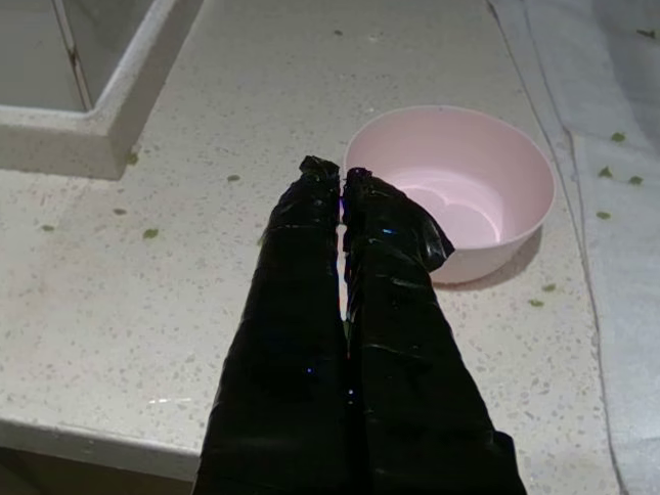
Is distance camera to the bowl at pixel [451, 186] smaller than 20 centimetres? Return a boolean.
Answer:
False
